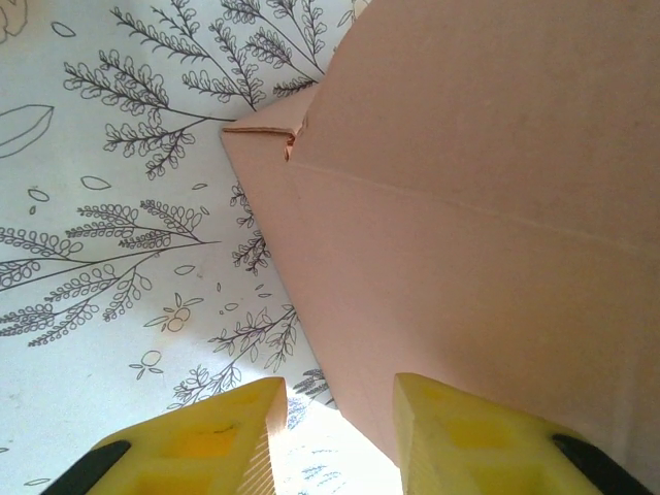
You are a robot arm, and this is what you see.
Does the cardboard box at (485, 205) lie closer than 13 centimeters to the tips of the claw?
Yes.

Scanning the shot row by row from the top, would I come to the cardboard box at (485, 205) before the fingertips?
Yes.

